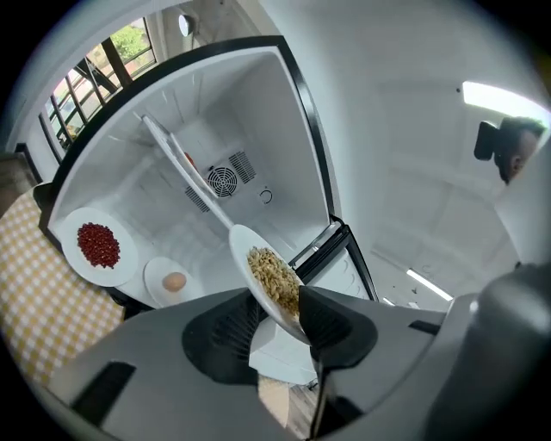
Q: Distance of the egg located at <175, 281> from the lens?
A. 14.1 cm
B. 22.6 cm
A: B
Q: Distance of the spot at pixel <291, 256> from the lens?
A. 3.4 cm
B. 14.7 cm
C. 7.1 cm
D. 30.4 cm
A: D
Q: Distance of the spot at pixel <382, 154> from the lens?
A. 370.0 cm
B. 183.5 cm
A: B
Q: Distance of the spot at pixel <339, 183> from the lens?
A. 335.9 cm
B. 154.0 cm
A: B
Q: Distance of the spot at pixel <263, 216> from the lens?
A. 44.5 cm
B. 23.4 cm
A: A
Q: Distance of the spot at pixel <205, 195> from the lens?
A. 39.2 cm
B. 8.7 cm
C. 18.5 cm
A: C
